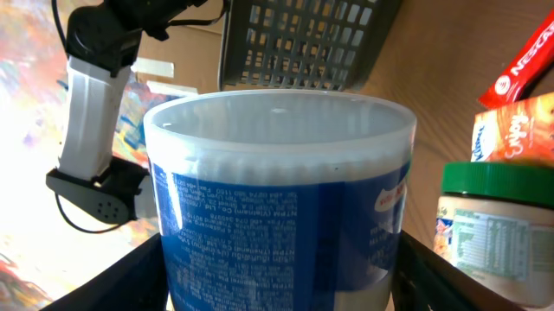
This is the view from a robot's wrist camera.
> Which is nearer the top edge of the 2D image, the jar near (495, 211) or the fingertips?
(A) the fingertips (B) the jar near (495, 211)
(B)
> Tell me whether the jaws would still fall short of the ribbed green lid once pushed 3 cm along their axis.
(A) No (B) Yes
(B)
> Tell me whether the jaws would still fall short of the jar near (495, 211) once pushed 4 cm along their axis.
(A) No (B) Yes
(B)
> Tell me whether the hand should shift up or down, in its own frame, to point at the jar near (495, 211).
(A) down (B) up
(A)
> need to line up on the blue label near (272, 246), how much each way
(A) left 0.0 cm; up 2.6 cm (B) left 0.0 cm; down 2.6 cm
(A)
